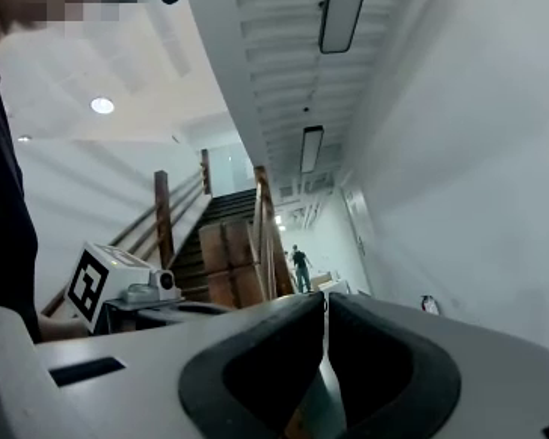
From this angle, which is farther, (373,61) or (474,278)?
(373,61)

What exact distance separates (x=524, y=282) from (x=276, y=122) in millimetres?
2631

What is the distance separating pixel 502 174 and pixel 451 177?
16.12 inches

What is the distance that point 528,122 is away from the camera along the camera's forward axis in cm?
52.6

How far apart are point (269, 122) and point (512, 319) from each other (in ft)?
9.136

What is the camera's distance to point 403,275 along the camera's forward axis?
234.9 cm

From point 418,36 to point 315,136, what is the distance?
56.09 inches

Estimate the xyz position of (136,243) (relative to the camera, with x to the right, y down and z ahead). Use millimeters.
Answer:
(-1548, 293, 2507)

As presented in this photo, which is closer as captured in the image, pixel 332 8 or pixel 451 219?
pixel 332 8

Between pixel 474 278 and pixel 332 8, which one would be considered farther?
pixel 474 278

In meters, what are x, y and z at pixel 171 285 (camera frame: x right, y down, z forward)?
(-0.119, 0.076, 0.262)

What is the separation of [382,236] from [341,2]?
2.558 metres

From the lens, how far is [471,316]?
1267mm

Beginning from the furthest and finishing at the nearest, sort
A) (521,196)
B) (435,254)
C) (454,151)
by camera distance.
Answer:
(435,254)
(454,151)
(521,196)

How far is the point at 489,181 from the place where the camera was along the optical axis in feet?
2.819

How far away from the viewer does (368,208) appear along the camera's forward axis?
2.910 m

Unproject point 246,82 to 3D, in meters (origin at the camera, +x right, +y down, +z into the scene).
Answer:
(-0.255, -1.039, 1.594)

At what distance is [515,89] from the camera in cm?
53.0

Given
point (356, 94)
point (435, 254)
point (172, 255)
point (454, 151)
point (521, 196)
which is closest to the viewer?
point (521, 196)

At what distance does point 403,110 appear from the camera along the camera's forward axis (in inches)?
57.95

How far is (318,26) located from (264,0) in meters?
0.448

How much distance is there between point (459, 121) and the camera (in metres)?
0.946

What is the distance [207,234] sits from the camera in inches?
30.51
